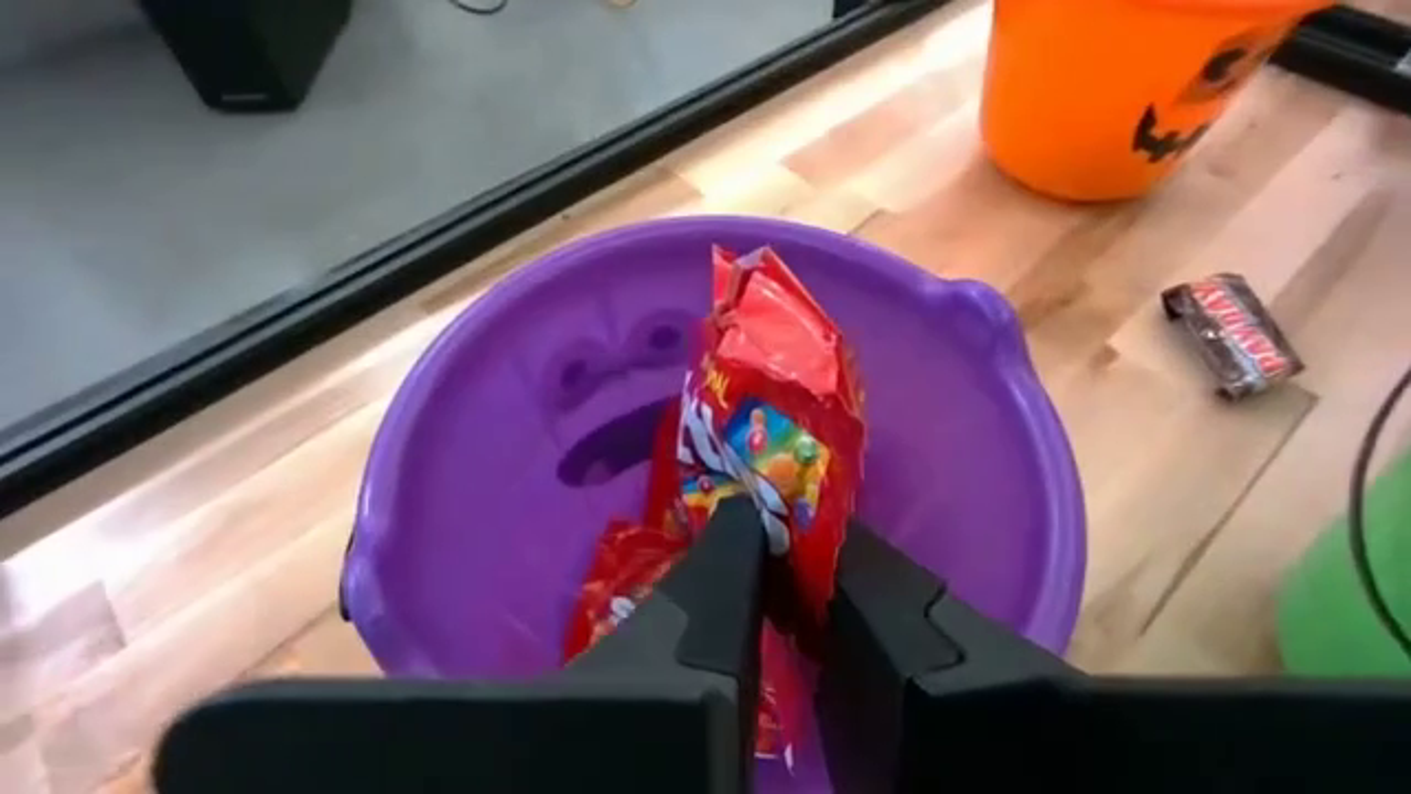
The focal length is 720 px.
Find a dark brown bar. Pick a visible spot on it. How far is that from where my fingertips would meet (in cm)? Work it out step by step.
Where the fingertips would meet: pixel (778, 528), depth ≈ 11.0 cm
Dark brown bar: pixel (1233, 331), depth ≈ 33.7 cm
Ahead = object depth - fingertip depth = 33.7 - 11.0 = 22.7 cm
Right of the fingertips ≈ 23.8 cm
Down from the fingertips ≈ -5.3 cm
Total distance = √(ahead² + right² + down²) = √(22.7² + 23.8² + (-5.3)²) = 33.3 cm
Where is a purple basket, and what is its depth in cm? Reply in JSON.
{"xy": [475, 420], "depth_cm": 20.0}
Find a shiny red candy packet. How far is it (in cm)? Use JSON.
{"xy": [770, 409], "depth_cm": 9.5}
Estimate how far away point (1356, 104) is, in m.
0.473
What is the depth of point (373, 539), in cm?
15.2
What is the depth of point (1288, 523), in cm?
29.9
